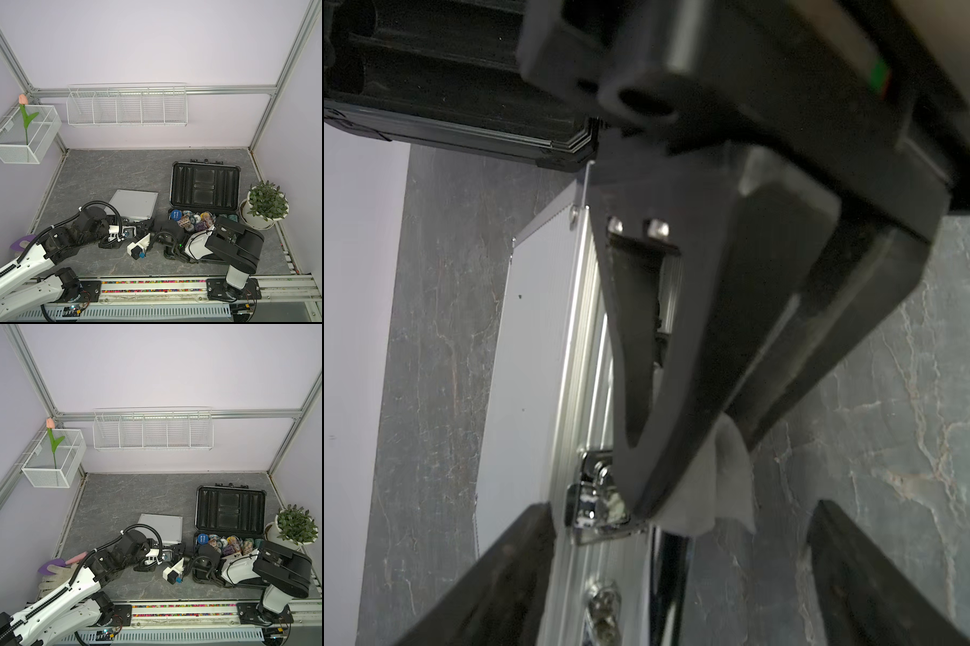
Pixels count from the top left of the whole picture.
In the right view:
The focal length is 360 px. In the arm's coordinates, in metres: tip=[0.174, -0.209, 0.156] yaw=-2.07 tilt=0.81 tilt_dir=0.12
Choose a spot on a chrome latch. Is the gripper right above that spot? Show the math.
Chrome latch: at (594, 503)
Spot straight below the gripper: (674, 523)
Offset right in the picture ≈ -0.025 m
Offset up in the picture ≈ 0.002 m
Picture right, in the arm's axes = (cos(yaw), sin(yaw)) = (cos(-2.07), sin(-2.07)) = (-0.479, -0.878)
Picture up, in the arm's axes = (-sin(yaw), cos(yaw)) = (0.878, -0.479)
Move = offset right × picture right + offset up × picture up = -0.025 × (-0.479, -0.878) + 0.002 × (0.878, -0.479) = (0.014, 0.021) m
Target = tip + move = (0.174, -0.209) + (0.014, 0.021) = (0.188, -0.188) m
Length of the move = √(0.014² + 0.021²) = 0.025 m
Lined up (within 0.02 m)? 0.025 ≥ 0.02, so no
